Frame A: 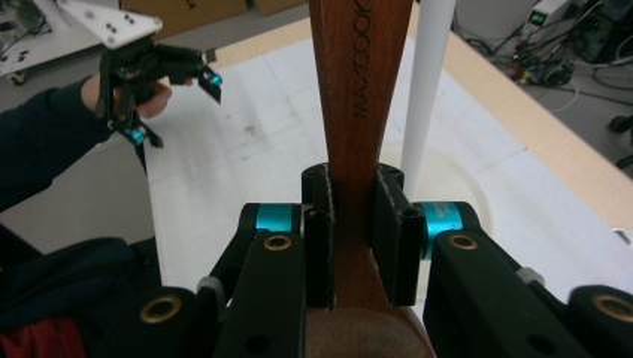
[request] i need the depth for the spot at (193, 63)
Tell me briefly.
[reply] Roughly 42.1 centimetres.
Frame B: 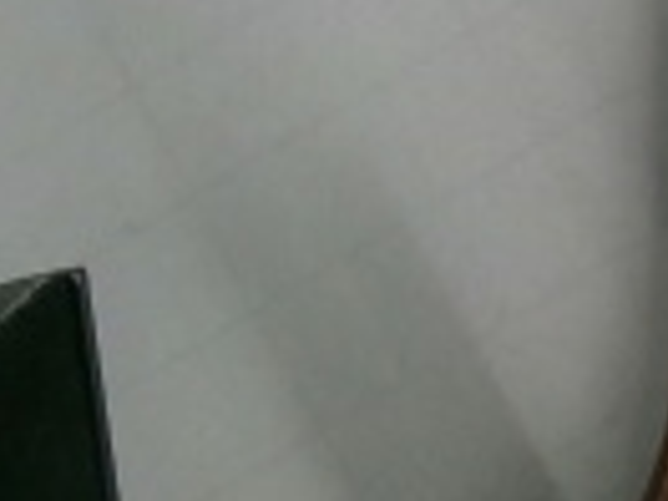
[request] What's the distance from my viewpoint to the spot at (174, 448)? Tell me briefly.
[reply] It's roughly 15.8 centimetres from the lens.
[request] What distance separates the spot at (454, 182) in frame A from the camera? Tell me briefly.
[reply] 40.2 centimetres or so.
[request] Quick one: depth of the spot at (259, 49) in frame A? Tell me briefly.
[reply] It's about 64.8 centimetres away.
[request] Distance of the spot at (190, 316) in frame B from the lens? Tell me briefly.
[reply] The depth is 16.0 centimetres.
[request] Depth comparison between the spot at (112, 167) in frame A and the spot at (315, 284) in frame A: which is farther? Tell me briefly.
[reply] It's the spot at (112, 167) in frame A.
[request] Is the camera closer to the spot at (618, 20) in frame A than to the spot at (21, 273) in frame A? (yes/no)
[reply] no
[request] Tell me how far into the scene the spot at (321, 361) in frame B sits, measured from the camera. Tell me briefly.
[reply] Around 15.5 centimetres.
